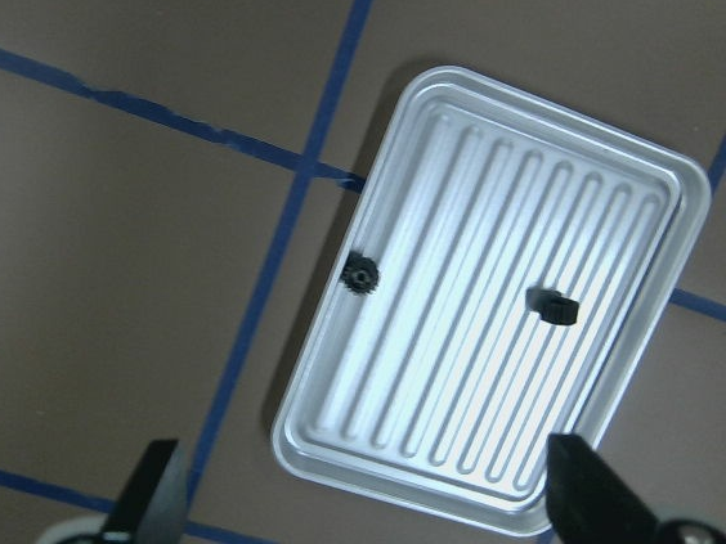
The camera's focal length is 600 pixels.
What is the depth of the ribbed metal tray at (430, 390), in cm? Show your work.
Real size: about 25.9 cm
Opposite edges: (414, 507), (570, 111)
Size in pixels = sqrt((570 - 414)^2 + (507 - 111)^2) = 426 px
Depth = focal length * real size / size in pixels = 600 * 25.9 / 426 = 36.5 cm
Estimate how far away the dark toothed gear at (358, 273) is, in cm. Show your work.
Real size: about 2.2 cm
Opposite edges: (343, 266), (378, 283)
Size in pixels = sqrt((378 - 343)^2 + (283 - 266)^2) = 39 px
Depth = focal length * real size / size in pixels = 600 * 2.2 / 39 = 33.8 cm
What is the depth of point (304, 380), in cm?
36.1
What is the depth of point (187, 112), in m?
0.332
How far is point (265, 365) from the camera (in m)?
0.362
